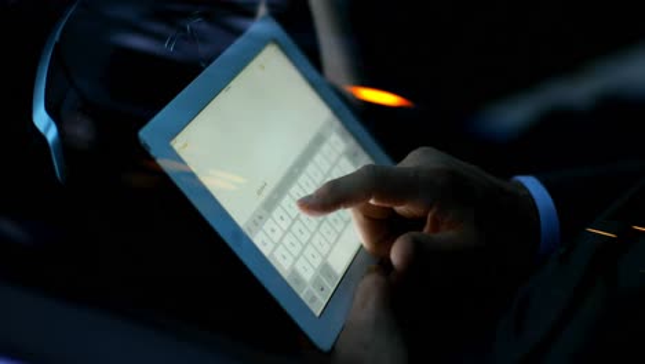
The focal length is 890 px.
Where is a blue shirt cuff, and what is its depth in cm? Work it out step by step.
Pixel: (543, 214)
Edge pixels: (531, 175), (553, 250)
Span in the image = sqrt((553 - 531)^2 + (250 - 175)^2) = 78 px
Actual span ≈ 7.0 cm
Depth = focal length * actual span / span in the image = 890 * 7.0 / 78 = 79.9 cm
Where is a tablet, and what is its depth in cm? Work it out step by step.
Pixel: (269, 170)
Edge pixels: (225, 51), (335, 338)
Span in the image = sqrt((335 - 225)^2 + (338 - 51)^2) = 307 px
Actual span ≈ 23.3 cm
Depth = focal length * actual span / span in the image = 890 * 23.3 / 307 = 67.5 cm
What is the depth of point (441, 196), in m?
0.71
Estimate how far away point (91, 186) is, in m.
0.70
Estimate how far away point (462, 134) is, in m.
0.92
